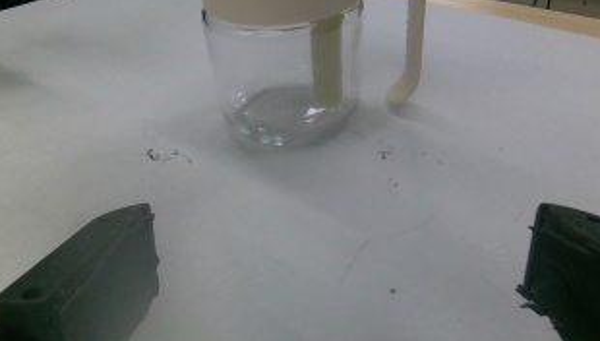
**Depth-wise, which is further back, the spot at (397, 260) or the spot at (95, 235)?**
The spot at (397, 260).

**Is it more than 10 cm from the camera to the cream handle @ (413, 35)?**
Yes.

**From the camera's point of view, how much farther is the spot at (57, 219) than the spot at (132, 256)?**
12.8 cm.

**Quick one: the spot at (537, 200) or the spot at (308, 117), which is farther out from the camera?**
The spot at (308, 117).

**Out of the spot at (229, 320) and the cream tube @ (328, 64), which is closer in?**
The spot at (229, 320).

